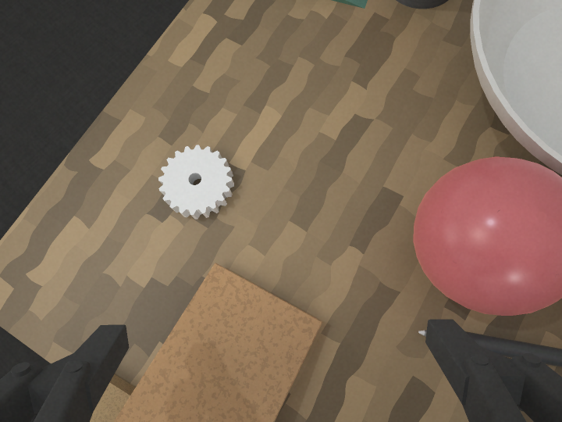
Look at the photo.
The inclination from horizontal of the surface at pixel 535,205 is 10 deg.
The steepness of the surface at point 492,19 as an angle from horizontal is 46 deg.
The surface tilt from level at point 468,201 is 38 deg.
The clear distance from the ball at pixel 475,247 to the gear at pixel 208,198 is 3.6 in.
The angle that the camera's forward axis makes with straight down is 15 deg.
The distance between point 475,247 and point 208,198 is 4.9 in.
